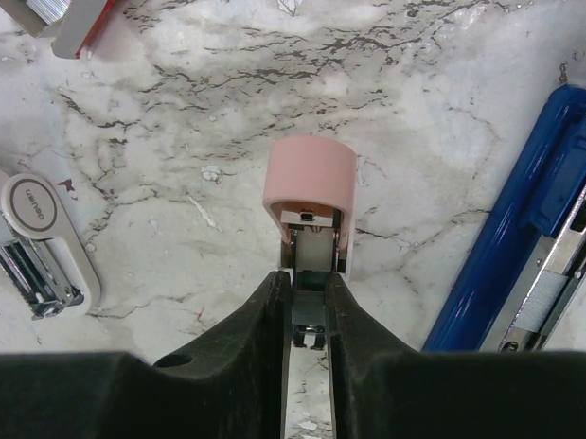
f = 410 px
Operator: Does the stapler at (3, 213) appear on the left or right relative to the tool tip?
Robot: left
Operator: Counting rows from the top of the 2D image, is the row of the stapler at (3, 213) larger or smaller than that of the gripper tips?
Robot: smaller
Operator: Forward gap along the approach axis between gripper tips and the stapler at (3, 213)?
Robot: 18 mm
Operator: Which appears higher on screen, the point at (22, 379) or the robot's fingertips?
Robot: the robot's fingertips
